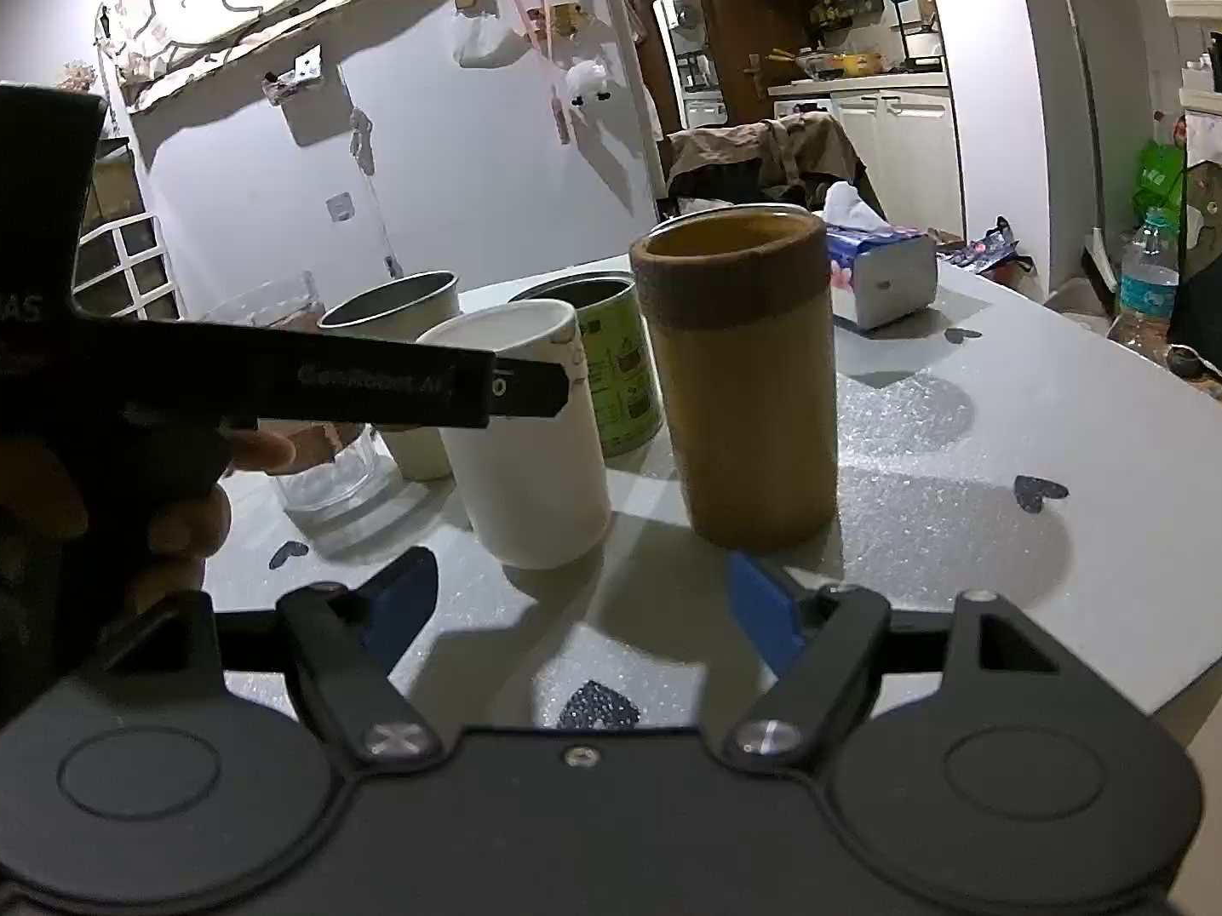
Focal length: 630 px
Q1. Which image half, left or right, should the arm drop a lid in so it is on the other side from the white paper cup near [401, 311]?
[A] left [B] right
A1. [B]

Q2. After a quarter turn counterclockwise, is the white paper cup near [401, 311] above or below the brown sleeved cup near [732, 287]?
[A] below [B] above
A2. [A]

